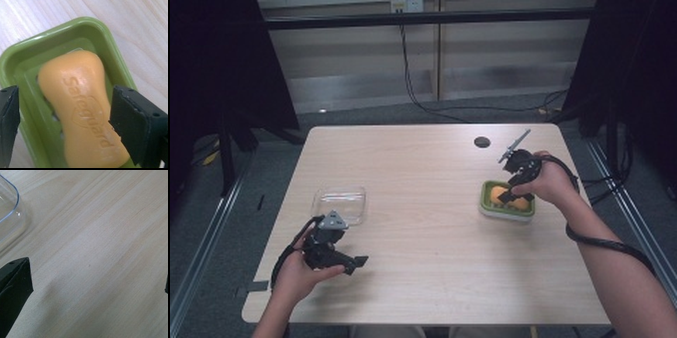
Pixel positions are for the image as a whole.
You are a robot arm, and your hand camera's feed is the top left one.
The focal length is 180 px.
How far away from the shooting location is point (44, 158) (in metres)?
0.140

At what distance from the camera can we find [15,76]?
147 millimetres

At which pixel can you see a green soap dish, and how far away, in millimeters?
(17,67), 144 millimeters

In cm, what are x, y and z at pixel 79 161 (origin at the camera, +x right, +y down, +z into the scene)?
(-0.3, 5.5, 12.8)

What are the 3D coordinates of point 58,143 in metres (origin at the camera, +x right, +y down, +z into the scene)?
(-0.022, 0.052, 0.157)

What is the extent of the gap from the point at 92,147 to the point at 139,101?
5.8 cm

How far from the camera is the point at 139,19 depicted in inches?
7.54

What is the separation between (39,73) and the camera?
13.4 centimetres

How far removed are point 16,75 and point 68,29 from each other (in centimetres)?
5.8

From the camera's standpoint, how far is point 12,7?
0.539 ft

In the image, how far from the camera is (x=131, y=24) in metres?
0.190

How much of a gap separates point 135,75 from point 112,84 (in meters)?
0.040

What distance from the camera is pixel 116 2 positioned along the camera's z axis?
0.616ft

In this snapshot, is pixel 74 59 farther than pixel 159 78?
No

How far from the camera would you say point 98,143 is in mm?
127

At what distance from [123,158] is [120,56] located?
7.2 cm

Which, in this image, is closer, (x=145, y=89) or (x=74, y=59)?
(x=74, y=59)

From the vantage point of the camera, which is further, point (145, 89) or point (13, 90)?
point (145, 89)
